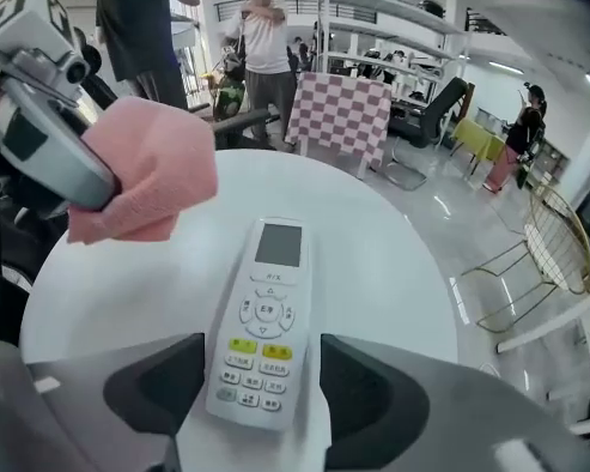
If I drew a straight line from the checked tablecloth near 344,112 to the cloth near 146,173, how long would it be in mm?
The Euclidean distance from the checked tablecloth near 344,112 to the cloth near 146,173 measures 1399 mm.
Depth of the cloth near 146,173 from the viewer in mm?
The z-distance from the camera to the cloth near 146,173 is 73 mm.
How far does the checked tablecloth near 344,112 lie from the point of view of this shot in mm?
The camera sees the checked tablecloth near 344,112 at a depth of 1126 mm.
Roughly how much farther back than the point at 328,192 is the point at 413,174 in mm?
Relative to the camera, the point at 413,174 is deeper than the point at 328,192 by 1439 mm.
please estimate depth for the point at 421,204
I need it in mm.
The camera is separated from the point at 421,204 by 1383 mm.
